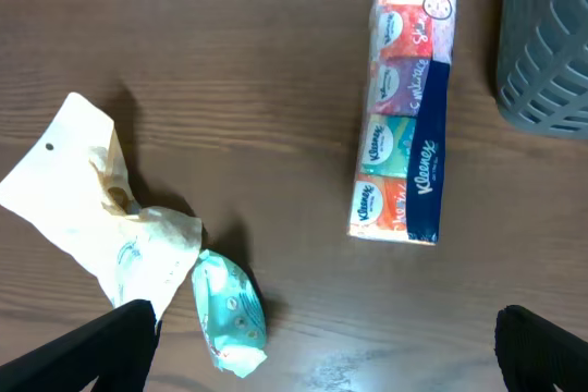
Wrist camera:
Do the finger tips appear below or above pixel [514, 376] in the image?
The finger tips appear above pixel [514, 376] in the image.

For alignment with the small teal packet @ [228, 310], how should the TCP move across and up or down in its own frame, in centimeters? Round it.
It's 9 centimeters left and 16 centimeters down.

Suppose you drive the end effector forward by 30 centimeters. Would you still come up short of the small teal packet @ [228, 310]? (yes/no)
no

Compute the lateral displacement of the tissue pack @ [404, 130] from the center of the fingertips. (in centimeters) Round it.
Should be 7 centimeters right.

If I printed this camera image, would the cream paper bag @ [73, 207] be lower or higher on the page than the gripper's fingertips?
In the camera image, the cream paper bag @ [73, 207] appears higher than the gripper's fingertips.

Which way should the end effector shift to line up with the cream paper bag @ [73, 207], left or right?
Left, I think.

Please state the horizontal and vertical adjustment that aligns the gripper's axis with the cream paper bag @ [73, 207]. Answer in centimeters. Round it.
You'd move 26 centimeters left and 10 centimeters down.

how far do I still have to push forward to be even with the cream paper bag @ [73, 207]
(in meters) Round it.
0.24 meters in the pointing direction.

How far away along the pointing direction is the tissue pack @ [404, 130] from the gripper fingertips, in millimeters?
221 millimeters along the approach axis.

